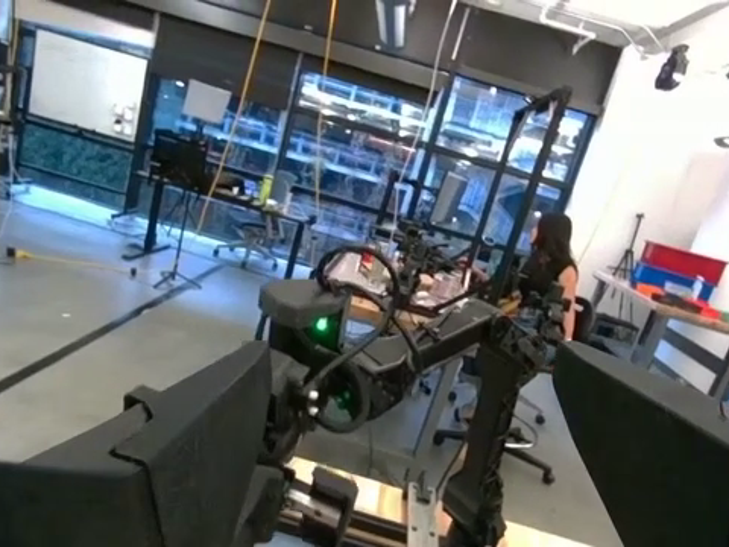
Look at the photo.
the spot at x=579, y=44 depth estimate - 144 inches
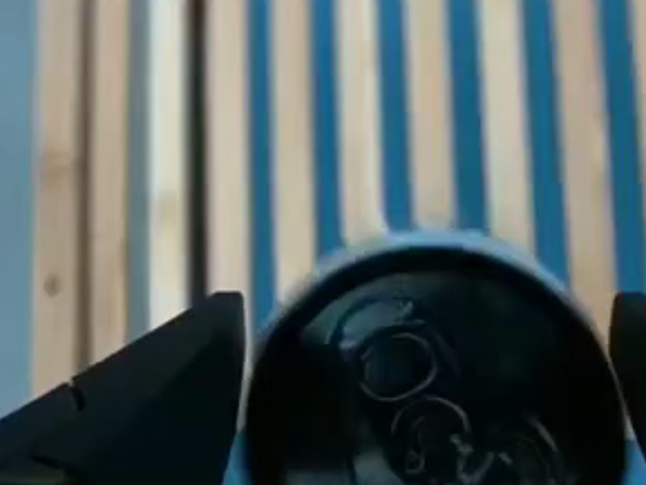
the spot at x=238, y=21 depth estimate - 11 inches
